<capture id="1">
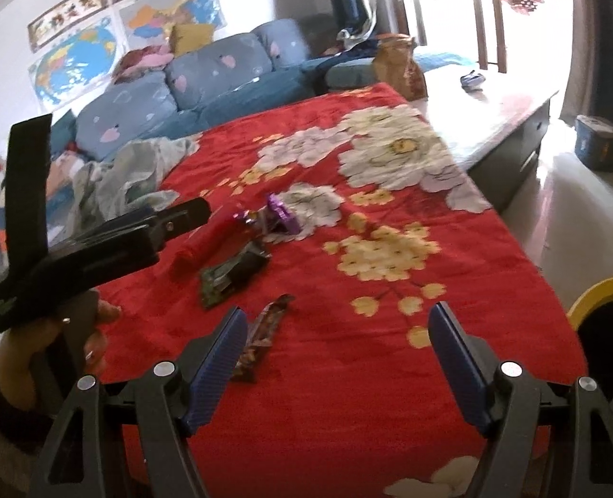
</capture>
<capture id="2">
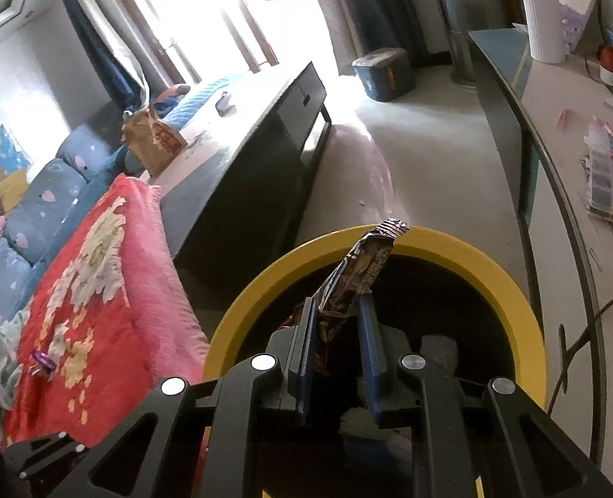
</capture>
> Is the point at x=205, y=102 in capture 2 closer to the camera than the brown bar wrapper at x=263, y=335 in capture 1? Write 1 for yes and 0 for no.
0
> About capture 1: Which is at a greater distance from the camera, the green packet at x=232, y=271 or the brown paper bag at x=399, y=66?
the brown paper bag
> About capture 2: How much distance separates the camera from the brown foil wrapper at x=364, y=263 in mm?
125 mm
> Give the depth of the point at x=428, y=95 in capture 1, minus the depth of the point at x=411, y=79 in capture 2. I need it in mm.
-414 mm
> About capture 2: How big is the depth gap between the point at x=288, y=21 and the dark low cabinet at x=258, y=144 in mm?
1192 mm
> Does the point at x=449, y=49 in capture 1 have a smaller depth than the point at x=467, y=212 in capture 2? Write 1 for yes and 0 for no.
0
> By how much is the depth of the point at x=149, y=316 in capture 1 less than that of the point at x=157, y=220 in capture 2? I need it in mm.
346 mm
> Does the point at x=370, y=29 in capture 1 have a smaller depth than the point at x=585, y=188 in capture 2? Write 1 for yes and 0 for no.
0
